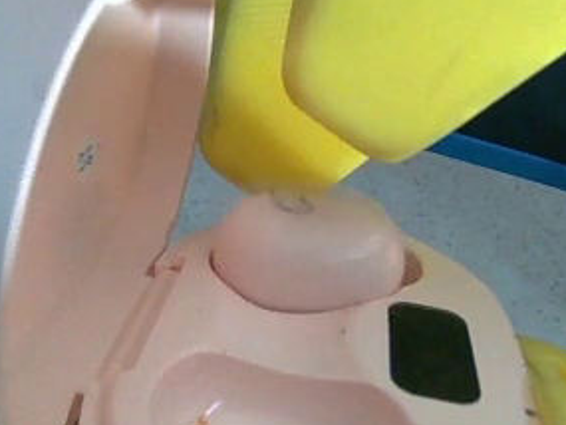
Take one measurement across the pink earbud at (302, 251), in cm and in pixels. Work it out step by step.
True size ≈ 2.3 cm
Endpoints: (211, 257), (405, 246)
Size in the image = √((405 - 211)² + (257 - 246)²) = 194 px
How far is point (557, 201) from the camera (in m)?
0.618
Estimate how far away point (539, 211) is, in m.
0.600
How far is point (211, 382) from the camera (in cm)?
6.8
